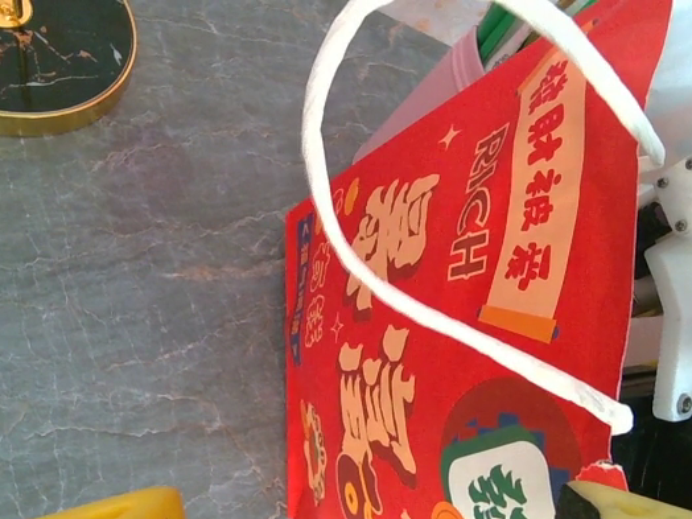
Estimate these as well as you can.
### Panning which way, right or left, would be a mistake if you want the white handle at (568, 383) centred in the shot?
Left.

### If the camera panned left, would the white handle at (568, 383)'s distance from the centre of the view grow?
Yes.

